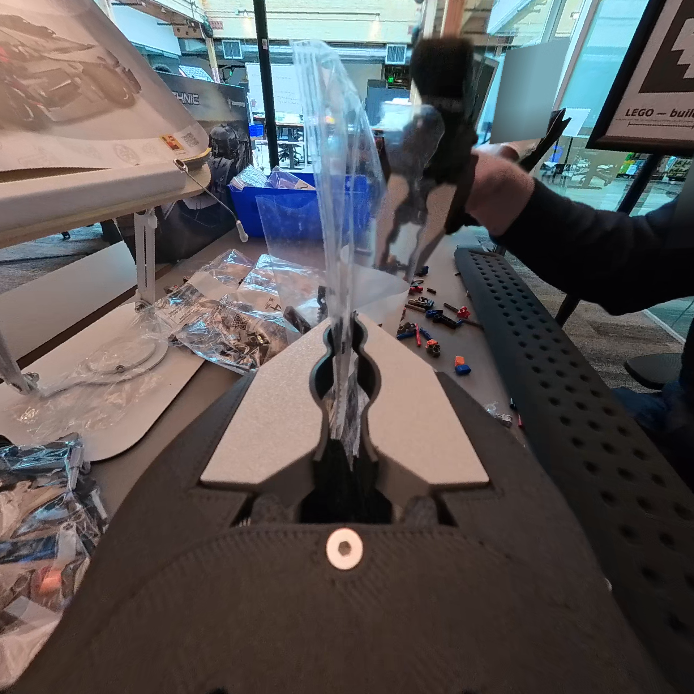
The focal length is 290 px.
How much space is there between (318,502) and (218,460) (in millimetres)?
158

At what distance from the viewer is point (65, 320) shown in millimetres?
373

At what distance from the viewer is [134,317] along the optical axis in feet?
1.169

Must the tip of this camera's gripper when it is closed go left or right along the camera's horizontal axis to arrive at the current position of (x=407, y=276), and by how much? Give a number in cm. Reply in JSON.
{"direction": "right", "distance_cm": 4.7}

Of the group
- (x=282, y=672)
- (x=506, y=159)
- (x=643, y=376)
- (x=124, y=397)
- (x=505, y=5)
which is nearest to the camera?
(x=282, y=672)

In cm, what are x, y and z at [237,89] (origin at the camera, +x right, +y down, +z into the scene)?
(-23.8, -56.0, 63.3)

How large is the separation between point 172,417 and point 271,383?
0.737ft

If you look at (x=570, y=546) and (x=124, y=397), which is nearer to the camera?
(x=570, y=546)

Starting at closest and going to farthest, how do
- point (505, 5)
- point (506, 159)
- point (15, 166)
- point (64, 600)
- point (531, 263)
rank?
point (64, 600) → point (15, 166) → point (506, 159) → point (531, 263) → point (505, 5)

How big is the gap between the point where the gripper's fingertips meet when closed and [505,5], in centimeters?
717.2

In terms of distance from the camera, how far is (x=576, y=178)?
13.257 ft

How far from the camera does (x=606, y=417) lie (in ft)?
0.841

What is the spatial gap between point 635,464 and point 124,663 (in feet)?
1.022

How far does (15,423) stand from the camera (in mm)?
245

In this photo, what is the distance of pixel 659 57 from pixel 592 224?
49.5 cm

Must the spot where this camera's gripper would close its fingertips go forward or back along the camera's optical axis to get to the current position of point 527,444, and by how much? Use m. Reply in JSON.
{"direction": "forward", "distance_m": 0.104}

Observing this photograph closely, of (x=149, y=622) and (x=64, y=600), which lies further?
(x=64, y=600)

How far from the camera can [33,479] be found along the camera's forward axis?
194mm

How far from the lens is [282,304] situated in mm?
352

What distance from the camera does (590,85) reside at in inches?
139.98

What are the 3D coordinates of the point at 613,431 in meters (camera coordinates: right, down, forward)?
(0.223, 0.071, 0.244)

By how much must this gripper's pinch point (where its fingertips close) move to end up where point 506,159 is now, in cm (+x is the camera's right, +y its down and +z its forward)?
(18.4, -20.2, 18.6)

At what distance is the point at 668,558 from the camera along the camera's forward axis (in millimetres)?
172

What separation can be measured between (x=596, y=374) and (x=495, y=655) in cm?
35.7

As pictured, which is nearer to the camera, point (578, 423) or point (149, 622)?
point (149, 622)

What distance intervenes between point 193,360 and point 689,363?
0.568m

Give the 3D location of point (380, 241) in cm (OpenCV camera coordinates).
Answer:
(3.5, -10.9, 30.2)
